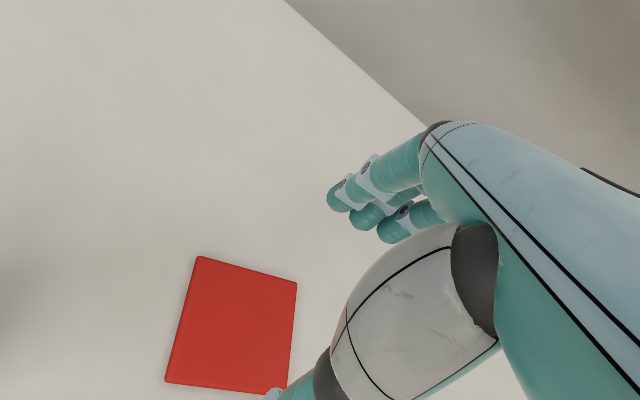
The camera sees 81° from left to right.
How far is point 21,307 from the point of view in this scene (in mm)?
221

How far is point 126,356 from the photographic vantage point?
0.785ft

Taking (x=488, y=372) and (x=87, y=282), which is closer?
(x=87, y=282)

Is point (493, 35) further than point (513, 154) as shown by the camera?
Yes

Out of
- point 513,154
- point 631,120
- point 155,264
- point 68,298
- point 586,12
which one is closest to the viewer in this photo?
point 513,154

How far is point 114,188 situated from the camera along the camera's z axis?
0.28 metres

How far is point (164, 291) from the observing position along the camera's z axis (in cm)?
26.8

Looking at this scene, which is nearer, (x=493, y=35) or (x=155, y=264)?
(x=155, y=264)

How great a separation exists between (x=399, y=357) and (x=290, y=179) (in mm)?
300

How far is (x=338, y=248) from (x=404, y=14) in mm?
1103

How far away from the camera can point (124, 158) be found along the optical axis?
0.29 meters

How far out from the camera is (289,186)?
1.227ft

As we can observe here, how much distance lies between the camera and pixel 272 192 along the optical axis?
0.36m

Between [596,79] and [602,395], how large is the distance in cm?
144.5

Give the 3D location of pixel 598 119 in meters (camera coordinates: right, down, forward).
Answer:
(0.933, -0.270, 1.248)

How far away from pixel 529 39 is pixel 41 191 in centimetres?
132.2

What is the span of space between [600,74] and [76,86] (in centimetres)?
139.7

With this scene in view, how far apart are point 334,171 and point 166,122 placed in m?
0.18

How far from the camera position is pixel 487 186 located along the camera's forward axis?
91 millimetres

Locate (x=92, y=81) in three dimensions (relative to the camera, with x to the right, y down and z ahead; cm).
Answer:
(-18.8, -9.8, 30.8)

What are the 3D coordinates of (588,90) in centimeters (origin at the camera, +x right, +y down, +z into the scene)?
(86.2, -35.2, 119.6)

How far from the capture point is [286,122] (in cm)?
41.1

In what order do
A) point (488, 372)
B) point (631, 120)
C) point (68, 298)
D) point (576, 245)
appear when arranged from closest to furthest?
point (576, 245) → point (68, 298) → point (488, 372) → point (631, 120)
